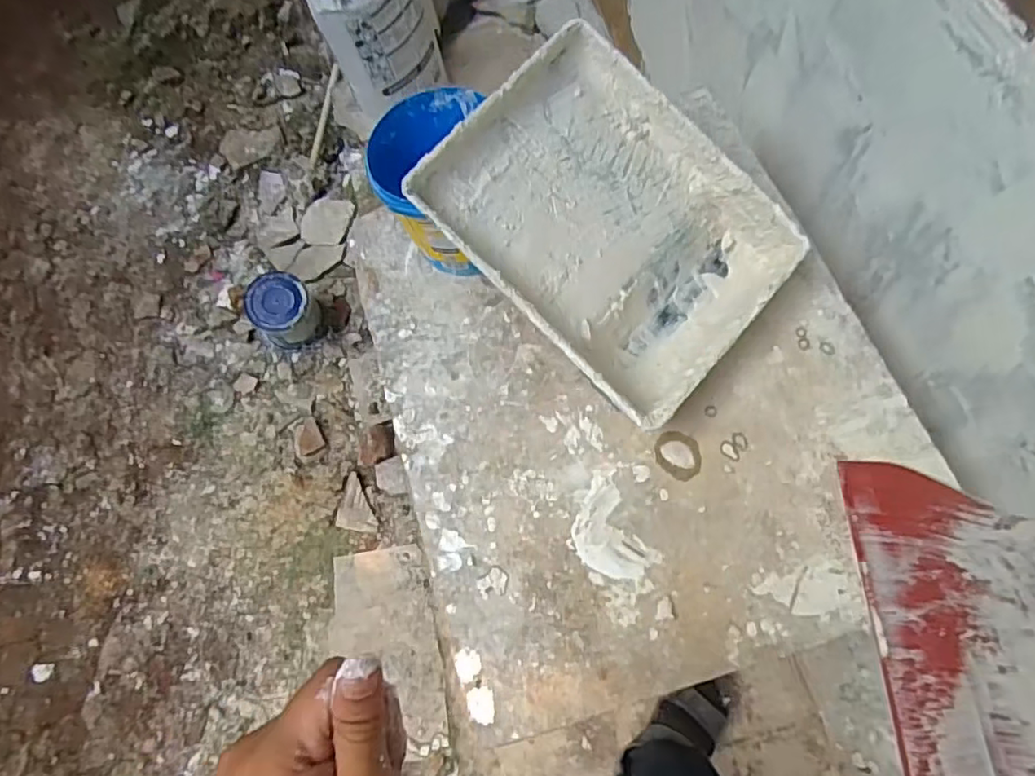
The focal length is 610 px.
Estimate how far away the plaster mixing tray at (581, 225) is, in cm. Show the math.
Edge pixels: (485, 98), (733, 345)
True size ~ 37.3 cm
Size in pixels = sqrt((733 - 485)**2 + (345 - 98)**2) = 350 px
Distance from the camera = focal length * true size / size in pixels = 610 * 37.3 / 350 = 65.0 cm
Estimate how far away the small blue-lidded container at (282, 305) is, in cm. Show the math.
Edge pixels: (243, 310), (321, 310)
True size ~ 18.8 cm
Size in pixels = 321 - 243 = 78 px
Distance from the camera = focal length * true size / size in pixels = 610 * 18.8 / 78 = 147.0 cm
